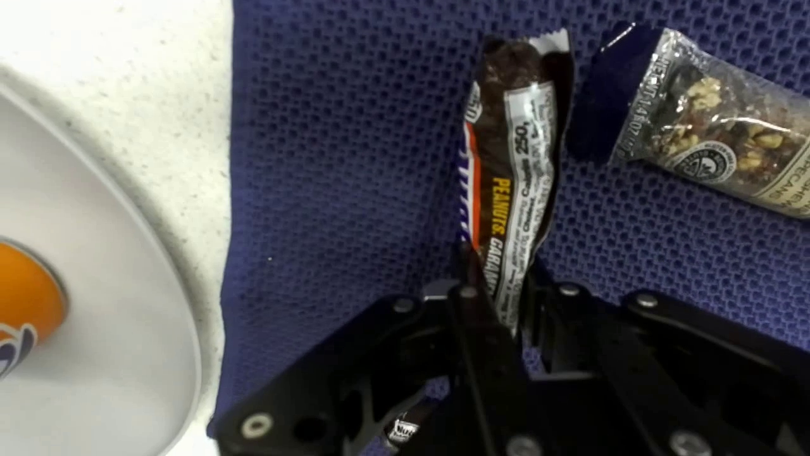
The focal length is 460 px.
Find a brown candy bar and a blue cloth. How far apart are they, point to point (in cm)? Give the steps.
Brown candy bar: pixel (516, 171), depth ≈ 13.3 cm
Blue cloth: pixel (342, 158), depth ≈ 17.5 cm
Gap across the image ≈ 5.7 cm
Depth gap = 17.5 - 13.3 = 4.2 cm
Total distance = sqrt(gap across the image^2 + depth gap^2) = sqrt(5.7^2 + 4.2^2) = 7.1 cm
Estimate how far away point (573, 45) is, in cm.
15.1
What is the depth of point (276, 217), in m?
0.18
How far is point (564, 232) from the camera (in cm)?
18.4
